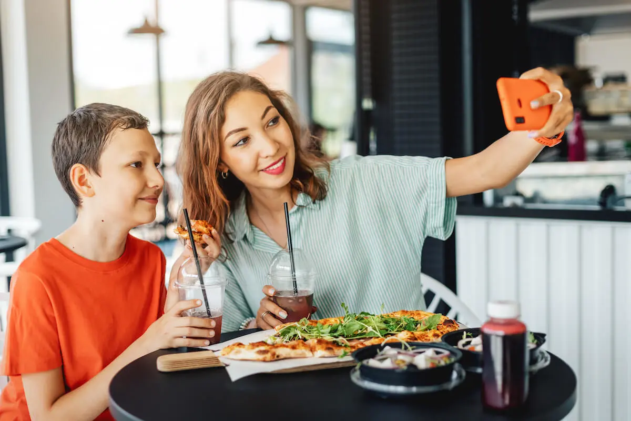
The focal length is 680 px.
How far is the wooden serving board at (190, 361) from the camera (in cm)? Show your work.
Edges: (156, 364), (219, 357)
Real span: about 11.5 cm
Span in the image = sqrt((219 - 156)^2 + (364 - 357)^2) = 63 px
Depth = focal length * real span / span in the image = 680 * 11.5 / 63 = 124.1 cm
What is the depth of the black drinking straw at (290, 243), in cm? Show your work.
Edges: (285, 201), (295, 295)
Real span: about 21.0 cm
Span in the image = sqrt((295 - 285)^2 + (295 - 201)^2) = 95 px
Depth = focal length * real span / span in the image = 680 * 21.0 / 95 = 150.3 cm
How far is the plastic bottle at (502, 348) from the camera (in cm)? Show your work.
Edges: (503, 300), (506, 409)
Real span: about 15.3 cm
Span in the image = sqrt((506 - 503)^2 + (409 - 300)^2) = 109 px
Depth = focal length * real span / span in the image = 680 * 15.3 / 109 = 95.4 cm
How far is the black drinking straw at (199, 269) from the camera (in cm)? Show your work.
Edges: (184, 208), (210, 316)
Real span: about 23.5 cm
Span in the image = sqrt((210 - 184)^2 + (316 - 208)^2) = 111 px
Depth = focal length * real span / span in the image = 680 * 23.5 / 111 = 144.0 cm
